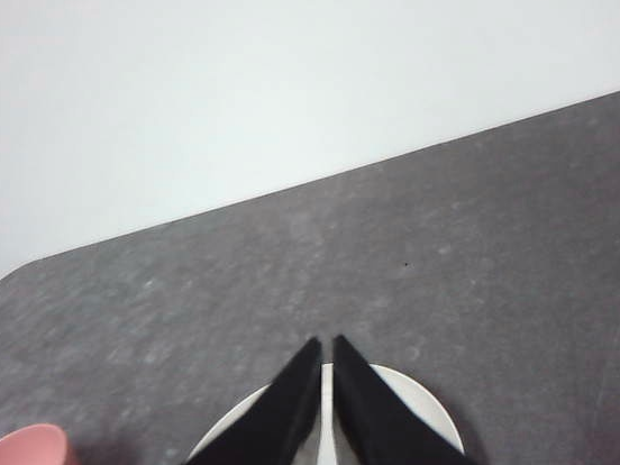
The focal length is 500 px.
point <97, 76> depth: 30 inches
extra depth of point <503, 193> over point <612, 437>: 11 inches
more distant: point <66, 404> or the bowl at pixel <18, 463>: point <66, 404>
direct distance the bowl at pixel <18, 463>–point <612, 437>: 17 inches
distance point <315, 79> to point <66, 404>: 20 inches
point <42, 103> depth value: 31 inches
